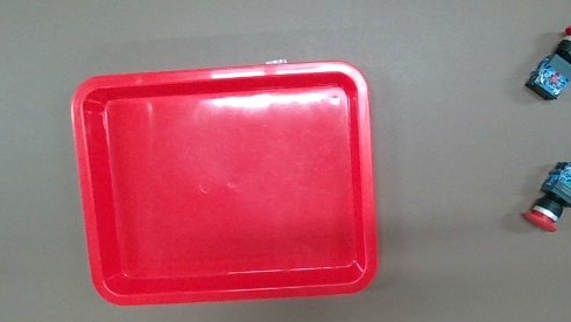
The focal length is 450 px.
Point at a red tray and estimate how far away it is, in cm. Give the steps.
Location: (227, 181)
Endpoints: (82, 192), (372, 175)
Size in pixels = √((372 - 82)² + (192 - 175)²) = 290 px
Actual size ≈ 32.7 cm
Depth = focal length × actual size / size in pixels = 450 × 32.7 / 290 = 50.7 cm
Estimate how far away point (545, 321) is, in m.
0.555
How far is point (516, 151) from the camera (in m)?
0.531
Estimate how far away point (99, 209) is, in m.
0.516
